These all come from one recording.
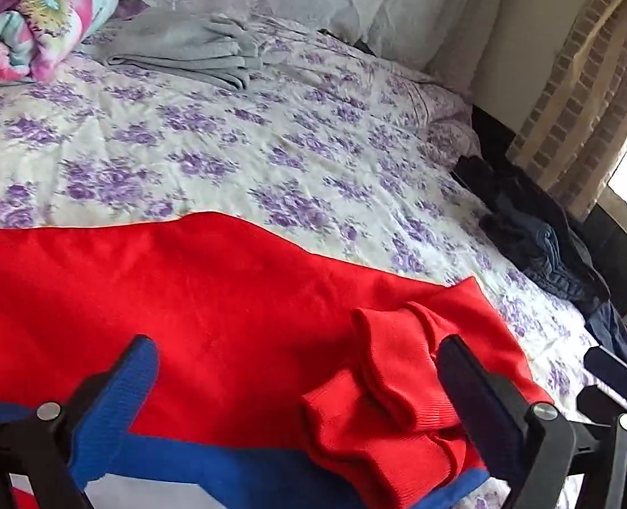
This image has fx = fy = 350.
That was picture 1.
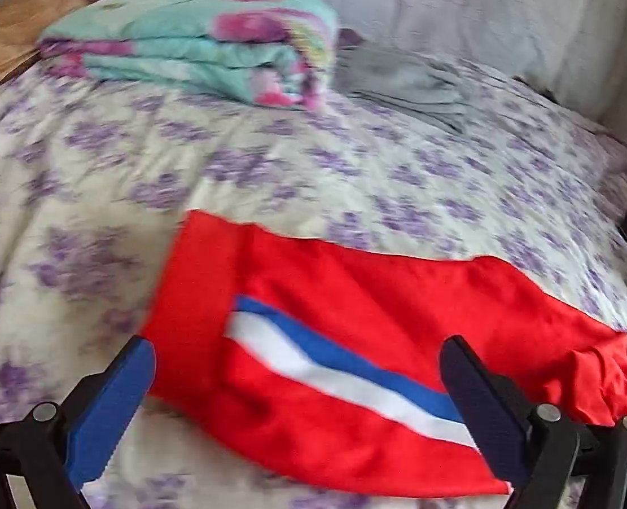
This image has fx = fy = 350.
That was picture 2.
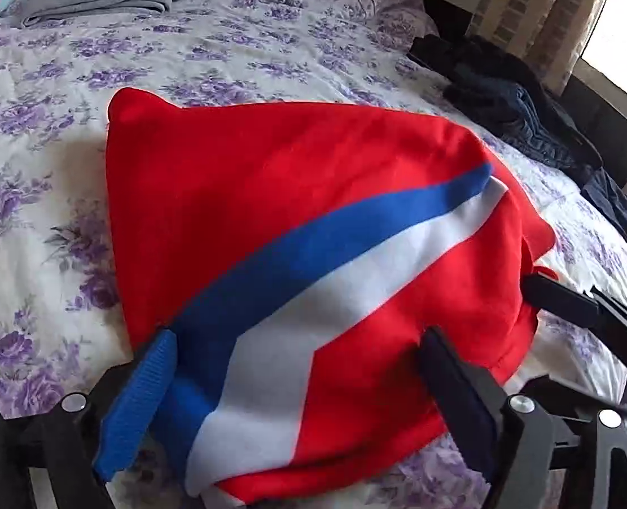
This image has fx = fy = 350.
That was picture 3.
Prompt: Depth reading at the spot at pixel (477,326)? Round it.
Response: 0.12 meters

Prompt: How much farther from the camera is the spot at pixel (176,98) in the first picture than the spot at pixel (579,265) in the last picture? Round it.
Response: 0.13 meters

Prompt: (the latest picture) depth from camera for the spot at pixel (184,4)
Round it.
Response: 0.44 meters

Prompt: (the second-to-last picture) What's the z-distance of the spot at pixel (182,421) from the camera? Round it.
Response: 0.14 meters

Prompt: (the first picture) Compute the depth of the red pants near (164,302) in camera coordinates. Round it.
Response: 0.16 meters

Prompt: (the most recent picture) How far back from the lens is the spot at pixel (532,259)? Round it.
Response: 0.17 meters

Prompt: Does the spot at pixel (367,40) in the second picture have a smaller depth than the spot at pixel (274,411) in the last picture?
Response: no

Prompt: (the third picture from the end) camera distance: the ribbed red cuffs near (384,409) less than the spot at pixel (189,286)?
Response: yes

